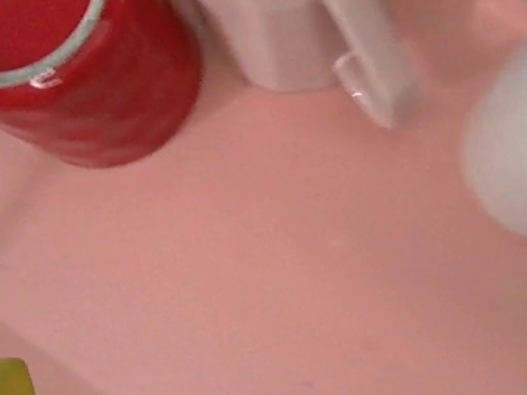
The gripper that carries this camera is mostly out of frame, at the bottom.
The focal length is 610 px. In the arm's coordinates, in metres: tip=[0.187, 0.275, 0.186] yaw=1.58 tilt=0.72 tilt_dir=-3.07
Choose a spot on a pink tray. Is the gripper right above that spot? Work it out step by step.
Pink tray: pixel (297, 310)
Where the gripper would land: (356, 347)
Gap right in the image ≈ -0.024 m
Gap up in the image ≈ 0.015 m
Image right, in the arm's axes = (cos(yaw), sin(yaw)) = (cos(1.58), sin(1.58)) = (-0.009, 1.000)
Image up, in the arm's axes = (-sin(yaw), cos(yaw)) = (-1.000, -0.009)
Move = gap right × image right + gap up × image up = -0.024 × (-0.009, 1.000) + 0.015 × (-1.000, -0.009) = (-0.015, -0.024) m
Target = tip + move = (0.187, 0.275) + (-0.015, -0.024) = (0.172, 0.251) m
Distance to move = √((-0.015)² + (-0.024)²) = 0.028 m
Lined up (within 0.02 m)? 0.028 ≥ 0.02, so no
